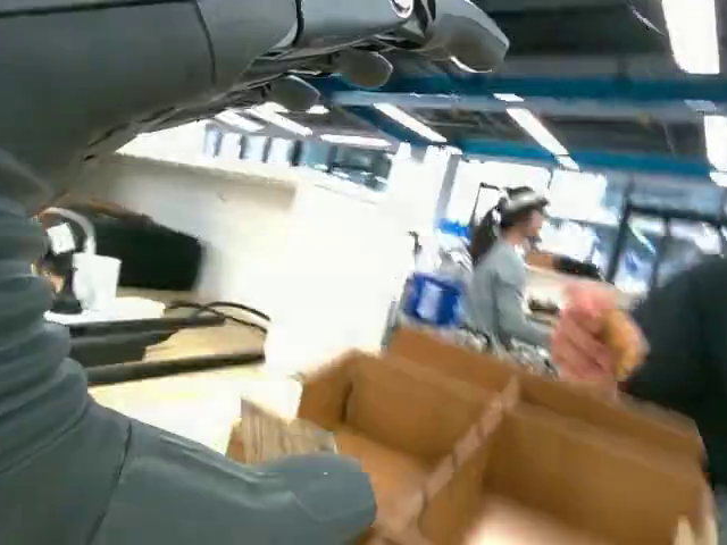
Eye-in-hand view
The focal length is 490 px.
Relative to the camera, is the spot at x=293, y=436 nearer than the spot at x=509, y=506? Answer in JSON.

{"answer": true}

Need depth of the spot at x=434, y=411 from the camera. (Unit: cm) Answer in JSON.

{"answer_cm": 28}

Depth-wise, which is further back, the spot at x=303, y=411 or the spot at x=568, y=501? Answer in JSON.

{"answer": "spot at x=303, y=411"}

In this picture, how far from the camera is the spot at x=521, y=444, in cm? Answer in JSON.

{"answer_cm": 25}

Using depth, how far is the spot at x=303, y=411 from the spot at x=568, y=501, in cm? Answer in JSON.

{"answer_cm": 15}

